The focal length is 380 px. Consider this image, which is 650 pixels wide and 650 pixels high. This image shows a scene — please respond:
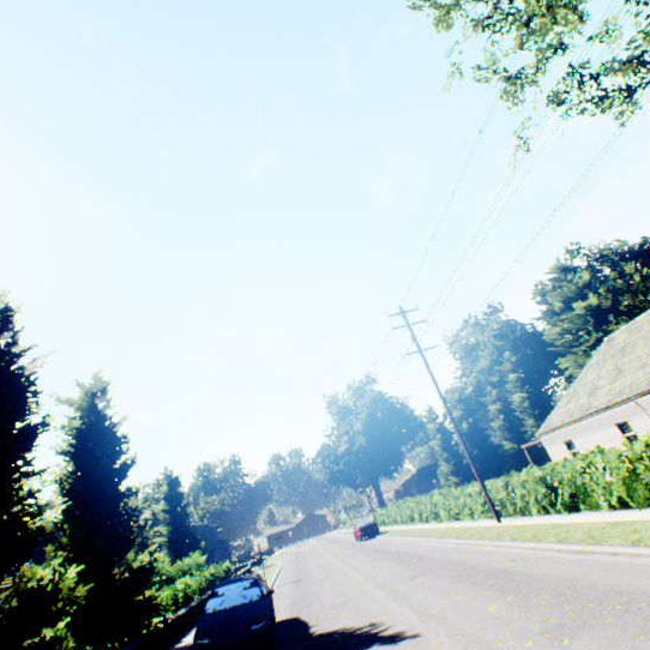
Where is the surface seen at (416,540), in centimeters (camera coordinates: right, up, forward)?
(532, -1255, 2282)

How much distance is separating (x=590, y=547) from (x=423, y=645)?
511 centimetres

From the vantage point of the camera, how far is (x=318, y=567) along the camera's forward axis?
25176mm

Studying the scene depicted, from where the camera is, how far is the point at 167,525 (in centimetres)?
5338

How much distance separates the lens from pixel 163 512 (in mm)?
54295

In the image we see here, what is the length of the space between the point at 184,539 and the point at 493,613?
56638mm

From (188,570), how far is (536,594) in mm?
27156

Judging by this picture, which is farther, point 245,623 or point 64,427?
point 64,427

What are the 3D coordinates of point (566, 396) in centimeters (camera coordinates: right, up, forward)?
(1744, -515, 2845)

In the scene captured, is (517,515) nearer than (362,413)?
Yes

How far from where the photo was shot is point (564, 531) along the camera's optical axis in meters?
11.8

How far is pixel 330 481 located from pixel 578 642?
69.1 m

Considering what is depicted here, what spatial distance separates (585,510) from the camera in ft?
48.4

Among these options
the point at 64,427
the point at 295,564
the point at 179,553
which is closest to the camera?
the point at 64,427

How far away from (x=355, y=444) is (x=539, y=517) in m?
53.8

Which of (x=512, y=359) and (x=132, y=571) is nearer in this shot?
(x=132, y=571)

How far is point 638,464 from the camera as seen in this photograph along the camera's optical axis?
11.3 metres

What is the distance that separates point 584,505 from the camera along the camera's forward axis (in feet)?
45.5

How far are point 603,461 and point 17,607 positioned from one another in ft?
52.9

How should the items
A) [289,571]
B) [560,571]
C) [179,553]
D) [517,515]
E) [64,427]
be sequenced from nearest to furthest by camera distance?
[560,571]
[64,427]
[517,515]
[289,571]
[179,553]

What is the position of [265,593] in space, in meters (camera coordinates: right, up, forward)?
(-1.74, -7.79, 11.26)

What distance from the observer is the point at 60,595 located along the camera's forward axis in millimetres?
8754

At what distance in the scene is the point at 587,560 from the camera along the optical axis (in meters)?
8.79
